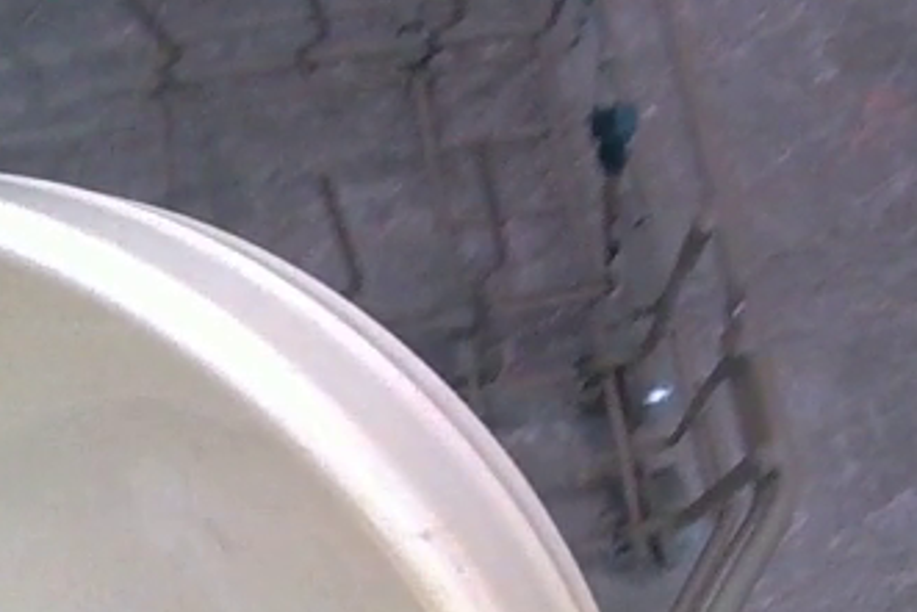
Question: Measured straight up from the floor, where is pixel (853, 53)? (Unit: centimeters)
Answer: 0.0 centimetres.

